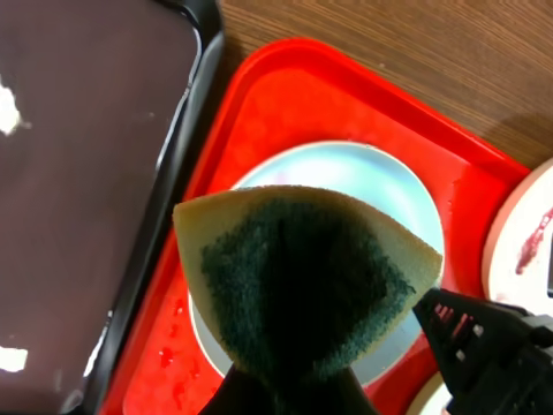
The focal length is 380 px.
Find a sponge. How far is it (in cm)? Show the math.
Location: (309, 271)
Edge pixels: (221, 194), (374, 346)
Apparent size = sqrt((374 - 221)^2 + (346 - 194)^2) = 216 px
Physical size ≈ 4.5 cm
Distance from the camera = focal length * physical size / apparent size = 380 * 4.5 / 216 = 7.9 cm
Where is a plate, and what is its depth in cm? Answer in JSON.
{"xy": [347, 167], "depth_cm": 25.4}
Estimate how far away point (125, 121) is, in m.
0.208
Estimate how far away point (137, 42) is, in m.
0.203
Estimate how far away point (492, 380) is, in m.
0.209
